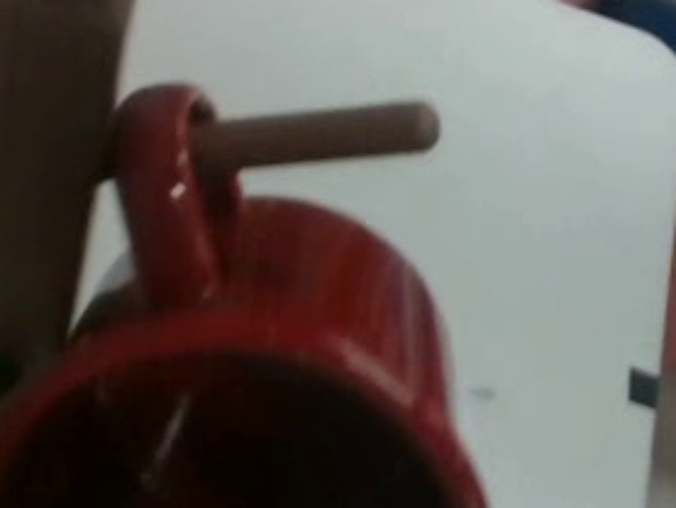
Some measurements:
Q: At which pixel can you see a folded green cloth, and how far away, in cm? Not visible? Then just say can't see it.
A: can't see it
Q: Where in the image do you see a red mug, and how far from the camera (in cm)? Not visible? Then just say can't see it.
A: (237, 465), 35 cm
